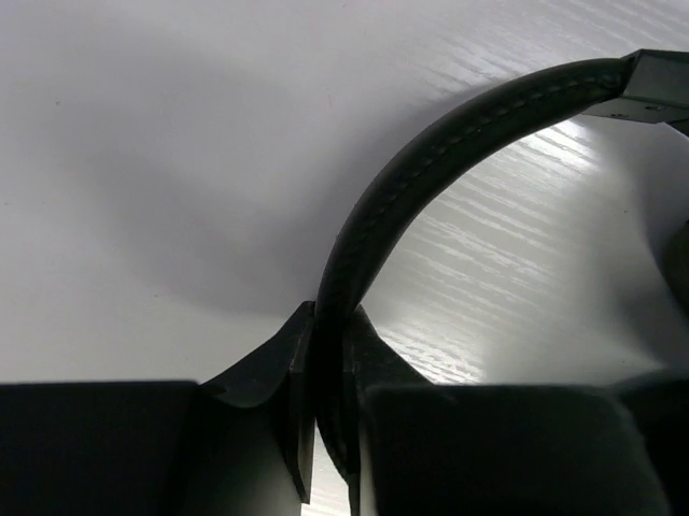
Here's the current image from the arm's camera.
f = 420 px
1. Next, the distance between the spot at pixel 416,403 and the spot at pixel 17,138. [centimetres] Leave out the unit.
15.9
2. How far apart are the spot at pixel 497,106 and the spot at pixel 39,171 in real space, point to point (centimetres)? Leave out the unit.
14.2
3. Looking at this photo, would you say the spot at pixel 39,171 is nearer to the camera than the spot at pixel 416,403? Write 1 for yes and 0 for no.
0
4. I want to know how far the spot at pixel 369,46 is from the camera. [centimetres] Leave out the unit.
12.5
